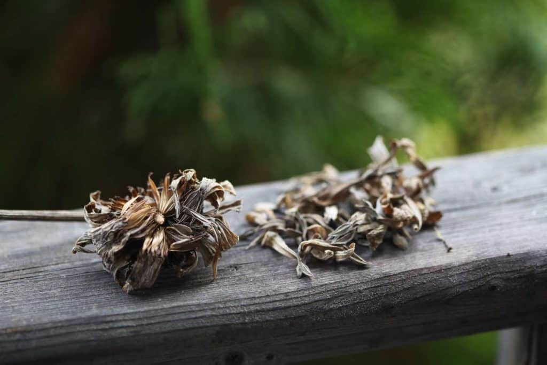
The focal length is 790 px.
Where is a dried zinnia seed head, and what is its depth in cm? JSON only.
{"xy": [159, 228], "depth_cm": 22.6}
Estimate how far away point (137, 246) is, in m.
0.225
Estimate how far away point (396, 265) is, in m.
0.233
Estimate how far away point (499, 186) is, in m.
0.289
